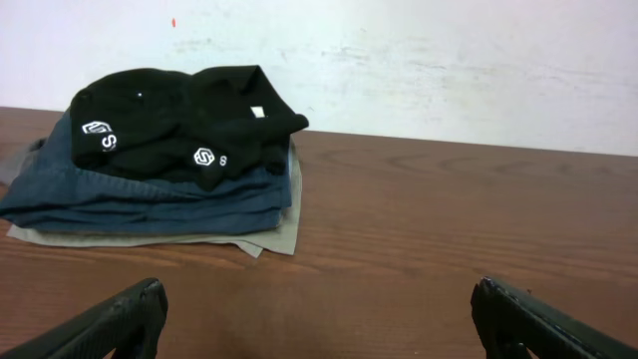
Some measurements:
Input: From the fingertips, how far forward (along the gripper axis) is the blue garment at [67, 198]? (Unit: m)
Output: 0.175 m
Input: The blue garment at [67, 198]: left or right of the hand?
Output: left
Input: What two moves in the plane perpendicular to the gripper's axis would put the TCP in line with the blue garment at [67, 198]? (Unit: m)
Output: left by 0.224 m; down by 0.067 m
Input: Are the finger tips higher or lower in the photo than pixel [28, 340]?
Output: higher
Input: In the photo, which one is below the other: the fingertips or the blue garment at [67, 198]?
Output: the fingertips
